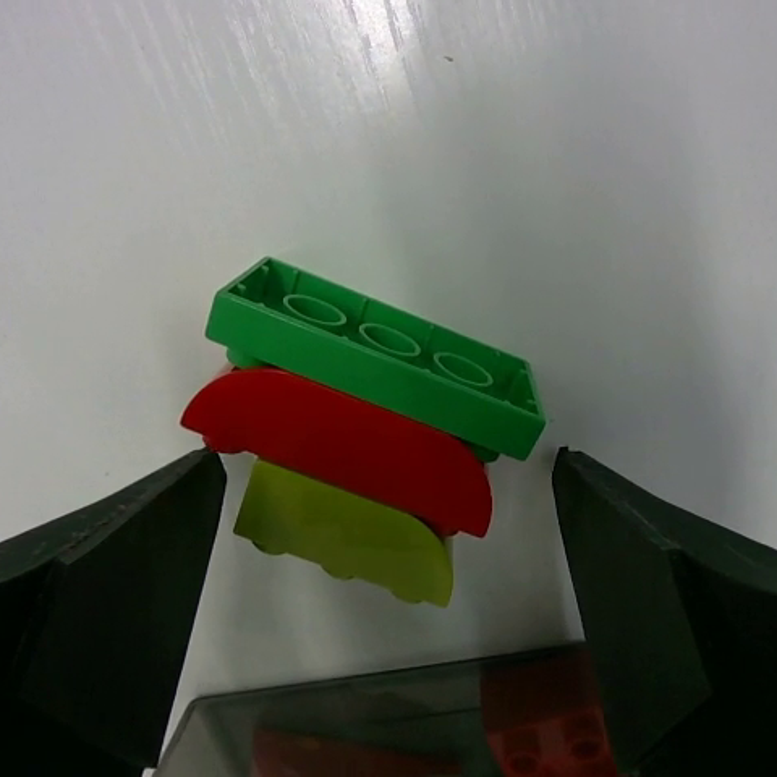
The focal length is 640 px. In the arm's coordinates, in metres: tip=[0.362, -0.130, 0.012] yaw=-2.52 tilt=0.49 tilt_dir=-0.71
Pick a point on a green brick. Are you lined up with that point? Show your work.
Green brick: pixel (377, 348)
Where the gripper would land: (387, 468)
Offset right in the picture ≈ 0.002 m
Offset up in the picture ≈ 0.035 m
Picture right, in the arm's axes = (cos(yaw), sin(yaw)) = (cos(-2.52), sin(-2.52)) = (-0.813, -0.582)
Picture up, in the arm's axes = (-sin(yaw), cos(yaw)) = (0.582, -0.813)
Move = offset right × picture right + offset up × picture up = 0.002 × (-0.813, -0.582) + 0.035 × (0.582, -0.813) = (0.019, -0.030) m
Goal = tip + move = (0.362, -0.130) + (0.019, -0.030) = (0.381, -0.160) m
Distance to move = √(0.019² + (-0.030)²) = 0.036 m
Lined up (within 0.02 m)? 0.036 ≥ 0.02, so no
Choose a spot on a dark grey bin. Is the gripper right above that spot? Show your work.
Dark grey bin: pixel (377, 721)
Where the gripper would land: (387, 468)
Offset right in the picture ≈ -0.005 m
Offset up in the picture ≈ -0.085 m
Picture right, in the arm's axes = (cos(yaw), sin(yaw)) = (cos(-2.52), sin(-2.52)) = (-0.813, -0.582)
Picture up, in the arm's axes = (-sin(yaw), cos(yaw)) = (0.582, -0.813)
Move = offset right × picture right + offset up × picture up = -0.005 × (-0.813, -0.582) + (-0.085) × (0.582, -0.813) = (-0.045, 0.072) m
Goal = tip + move = (0.362, -0.130) + (-0.045, 0.072) = (0.317, -0.058) m
Distance to move = √((-0.045)² + 0.072²) = 0.085 m
Lined up (within 0.02 m)? 0.085 ≥ 0.02, so no
